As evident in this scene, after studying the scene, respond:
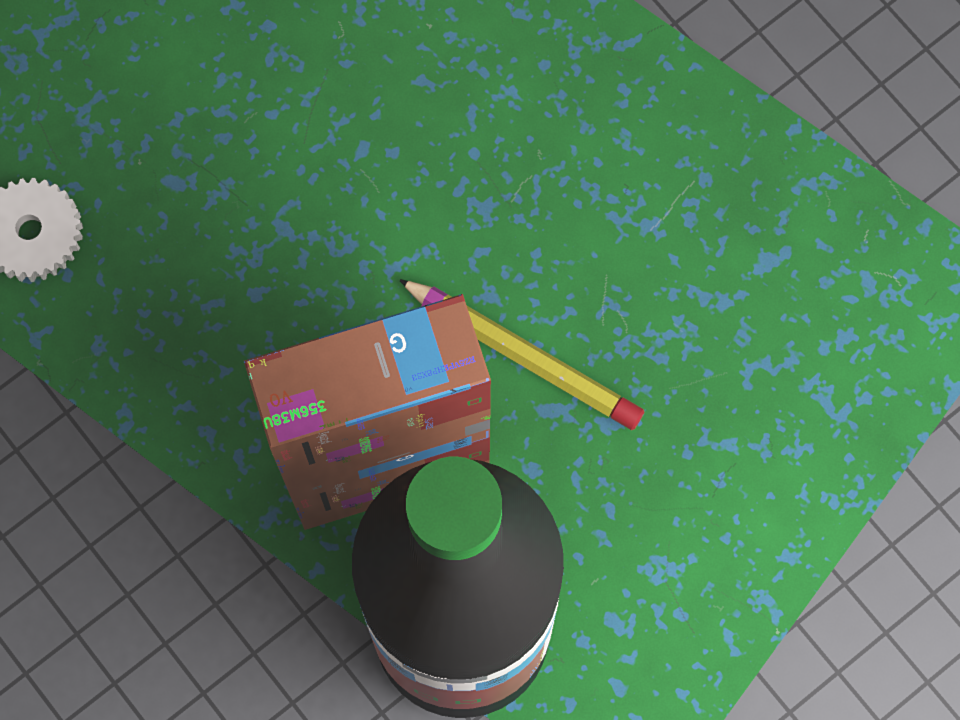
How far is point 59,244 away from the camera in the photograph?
106.4cm

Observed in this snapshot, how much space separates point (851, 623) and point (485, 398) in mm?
228

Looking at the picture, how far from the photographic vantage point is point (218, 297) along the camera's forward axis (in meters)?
1.067

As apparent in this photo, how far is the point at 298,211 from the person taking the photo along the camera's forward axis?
1.077m

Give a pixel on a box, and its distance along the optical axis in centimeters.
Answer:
[373,406], 87.3 centimeters

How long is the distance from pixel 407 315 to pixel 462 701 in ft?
0.560

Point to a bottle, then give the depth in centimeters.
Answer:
[459,584], 79.6 centimeters

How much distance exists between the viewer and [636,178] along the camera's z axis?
3.544 ft

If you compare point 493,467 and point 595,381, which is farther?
point 595,381

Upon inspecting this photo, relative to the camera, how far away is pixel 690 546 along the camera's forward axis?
1.039 meters

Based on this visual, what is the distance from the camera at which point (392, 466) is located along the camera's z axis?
97.0 cm

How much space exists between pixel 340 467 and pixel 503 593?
14.7cm

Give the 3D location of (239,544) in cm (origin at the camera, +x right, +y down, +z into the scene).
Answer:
(-10.5, 8.1, 104.1)

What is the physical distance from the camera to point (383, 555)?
2.695 feet

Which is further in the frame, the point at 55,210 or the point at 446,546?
the point at 55,210

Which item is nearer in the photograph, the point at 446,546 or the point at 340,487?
the point at 446,546

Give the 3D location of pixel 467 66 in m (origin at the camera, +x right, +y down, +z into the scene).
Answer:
(-0.006, -0.135, 1.093)

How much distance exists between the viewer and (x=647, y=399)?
1055mm

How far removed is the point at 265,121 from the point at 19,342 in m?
0.150
